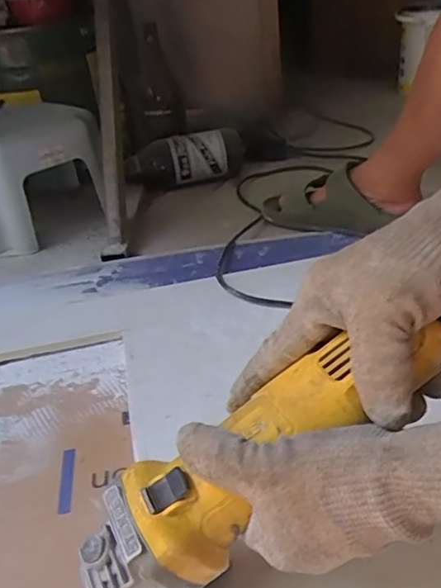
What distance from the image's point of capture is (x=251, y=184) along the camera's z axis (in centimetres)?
107.3

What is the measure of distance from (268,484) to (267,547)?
49mm

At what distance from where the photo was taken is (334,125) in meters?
1.32

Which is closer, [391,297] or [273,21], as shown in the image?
[391,297]

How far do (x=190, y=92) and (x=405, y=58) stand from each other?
0.64m

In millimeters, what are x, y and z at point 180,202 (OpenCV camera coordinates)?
(-76, -172, 1048)

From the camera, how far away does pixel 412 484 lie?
22.7 cm

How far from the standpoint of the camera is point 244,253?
79.9cm

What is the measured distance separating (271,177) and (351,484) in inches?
36.57

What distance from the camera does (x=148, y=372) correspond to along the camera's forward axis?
56.4cm

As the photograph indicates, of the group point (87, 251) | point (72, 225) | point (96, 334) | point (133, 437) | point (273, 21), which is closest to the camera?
point (133, 437)

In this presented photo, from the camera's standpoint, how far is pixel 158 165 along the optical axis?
3.549 feet

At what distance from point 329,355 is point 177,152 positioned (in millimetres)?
851

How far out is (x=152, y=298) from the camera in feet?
2.31

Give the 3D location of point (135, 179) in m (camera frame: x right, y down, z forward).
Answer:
(-0.164, -0.218, 1.066)

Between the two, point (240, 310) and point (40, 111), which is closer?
point (240, 310)

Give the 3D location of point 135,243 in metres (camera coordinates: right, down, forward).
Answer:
(-0.135, -0.078, 0.856)

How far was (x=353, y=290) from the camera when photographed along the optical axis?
0.27 metres

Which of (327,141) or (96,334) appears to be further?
(327,141)

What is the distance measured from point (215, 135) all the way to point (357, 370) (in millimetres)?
891

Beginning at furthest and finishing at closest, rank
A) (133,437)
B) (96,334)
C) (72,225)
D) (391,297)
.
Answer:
(72,225) → (96,334) → (133,437) → (391,297)

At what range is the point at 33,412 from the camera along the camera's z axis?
0.55 metres

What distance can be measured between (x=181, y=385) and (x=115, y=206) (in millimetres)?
406
